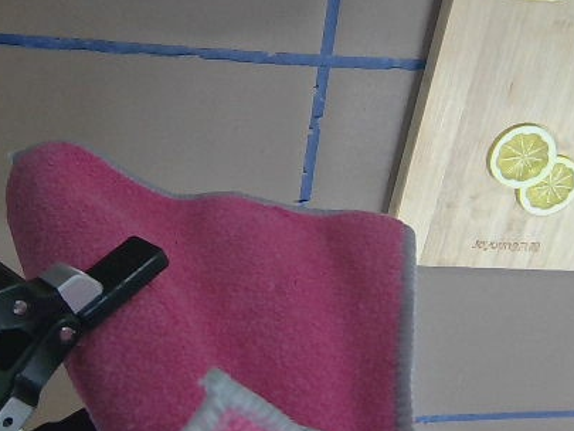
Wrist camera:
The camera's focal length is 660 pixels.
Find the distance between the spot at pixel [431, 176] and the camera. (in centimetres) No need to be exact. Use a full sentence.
The spot at pixel [431, 176] sits 59cm from the camera.

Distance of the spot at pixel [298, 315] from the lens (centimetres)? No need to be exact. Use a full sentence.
The spot at pixel [298, 315] appears at a camera distance of 26cm.

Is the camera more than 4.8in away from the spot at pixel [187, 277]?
yes

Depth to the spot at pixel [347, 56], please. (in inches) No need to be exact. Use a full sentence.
Relative to the camera, the spot at pixel [347, 56] sits at a depth of 21in.

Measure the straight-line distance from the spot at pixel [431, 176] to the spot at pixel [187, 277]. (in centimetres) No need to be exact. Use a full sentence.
The 3D distance between the spot at pixel [431, 176] and the spot at pixel [187, 277] comes to 37cm.

